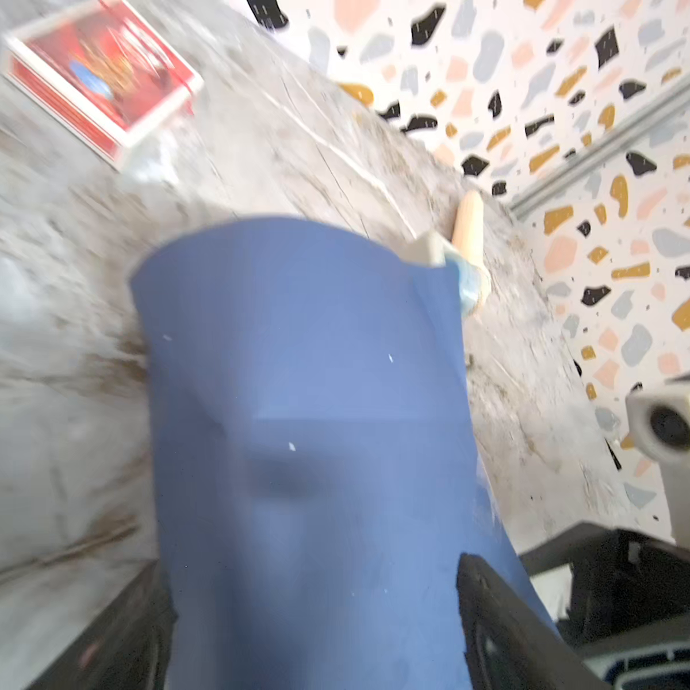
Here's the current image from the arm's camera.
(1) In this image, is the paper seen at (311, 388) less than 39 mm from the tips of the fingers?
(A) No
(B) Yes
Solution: (A) No
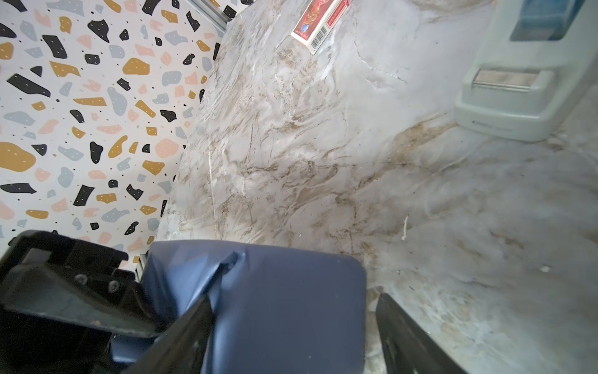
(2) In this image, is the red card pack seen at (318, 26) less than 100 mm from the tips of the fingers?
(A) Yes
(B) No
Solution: (B) No
